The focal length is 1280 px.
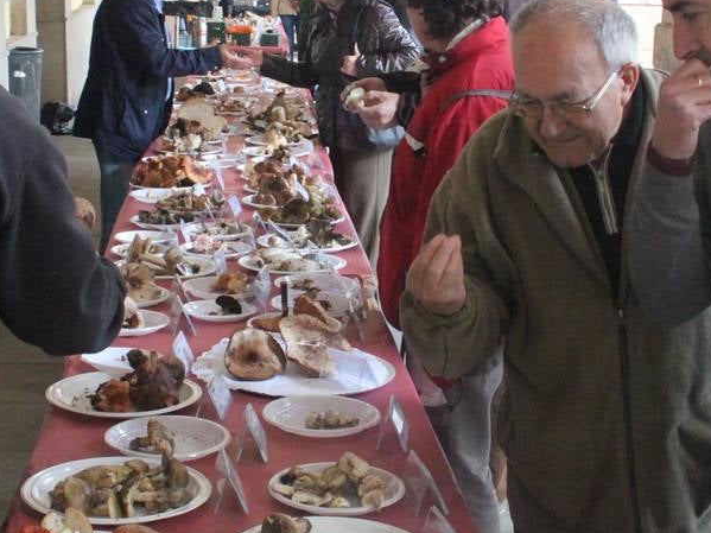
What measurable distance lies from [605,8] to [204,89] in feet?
18.5

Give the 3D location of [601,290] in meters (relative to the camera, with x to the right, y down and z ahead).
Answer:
(0.41, 0.04, 2.16)

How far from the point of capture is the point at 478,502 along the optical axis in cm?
311

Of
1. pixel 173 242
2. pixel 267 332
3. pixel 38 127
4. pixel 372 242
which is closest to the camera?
pixel 38 127

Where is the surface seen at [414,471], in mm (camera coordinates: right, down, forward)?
(98, 340, 2148)

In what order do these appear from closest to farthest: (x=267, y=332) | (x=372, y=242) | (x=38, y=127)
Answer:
(x=38, y=127), (x=267, y=332), (x=372, y=242)

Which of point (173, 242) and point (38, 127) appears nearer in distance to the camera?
point (38, 127)

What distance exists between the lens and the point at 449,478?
2.20 meters

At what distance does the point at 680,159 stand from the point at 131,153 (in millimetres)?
4182

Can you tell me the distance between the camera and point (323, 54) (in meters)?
5.42

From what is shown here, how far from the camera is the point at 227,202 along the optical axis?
14.9 ft

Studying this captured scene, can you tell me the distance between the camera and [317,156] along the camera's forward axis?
5499 millimetres

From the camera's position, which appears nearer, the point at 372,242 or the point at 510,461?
the point at 510,461

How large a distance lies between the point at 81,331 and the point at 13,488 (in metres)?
2.26

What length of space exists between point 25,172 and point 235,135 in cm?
443

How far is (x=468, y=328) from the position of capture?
215cm

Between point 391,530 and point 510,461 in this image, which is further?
point 510,461

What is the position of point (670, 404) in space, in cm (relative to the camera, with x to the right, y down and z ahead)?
(53, 23, 217)

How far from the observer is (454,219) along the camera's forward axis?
230 centimetres

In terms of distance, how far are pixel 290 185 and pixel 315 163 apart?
32.9 inches

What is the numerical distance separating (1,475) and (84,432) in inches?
77.5

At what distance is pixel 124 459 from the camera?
2188mm

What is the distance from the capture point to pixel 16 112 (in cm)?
183
